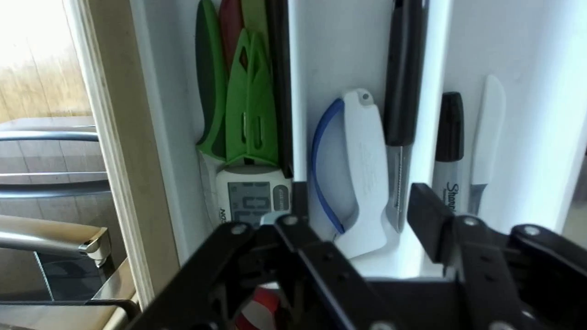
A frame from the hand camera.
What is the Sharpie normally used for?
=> Writing or marking on things
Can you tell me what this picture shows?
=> A black robotic gripper is reaching over an open drawer with white dividers that holds a digital timer, a black marker and various handled utensils.
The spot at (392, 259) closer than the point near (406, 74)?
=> no
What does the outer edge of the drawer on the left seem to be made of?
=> It looks like it is made of wood, possibly plywood.
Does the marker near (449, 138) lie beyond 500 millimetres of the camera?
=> no
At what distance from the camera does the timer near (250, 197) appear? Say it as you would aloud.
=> two hundred seventy-seven millimetres
